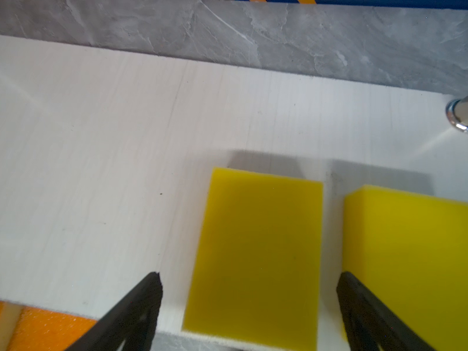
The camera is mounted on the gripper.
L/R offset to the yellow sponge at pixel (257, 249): right 0.004 metres
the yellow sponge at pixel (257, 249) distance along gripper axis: 0.020 metres
